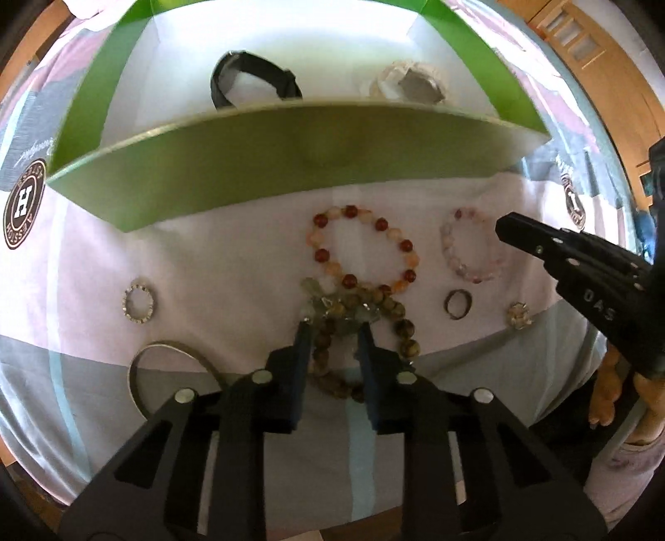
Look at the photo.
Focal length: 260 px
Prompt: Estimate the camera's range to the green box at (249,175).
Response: That's 4.1 inches.

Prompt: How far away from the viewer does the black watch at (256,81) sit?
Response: 5.7 inches or so.

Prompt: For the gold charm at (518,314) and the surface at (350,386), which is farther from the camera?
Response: The gold charm at (518,314) is further away.

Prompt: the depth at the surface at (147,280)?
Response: Roughly 4.4 inches from the viewpoint.

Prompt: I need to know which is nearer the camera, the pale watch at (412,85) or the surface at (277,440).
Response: The surface at (277,440) is nearer the lens.

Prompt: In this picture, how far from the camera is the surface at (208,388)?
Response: I'd say 4.4 inches.

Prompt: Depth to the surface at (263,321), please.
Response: 4.9 inches or so.

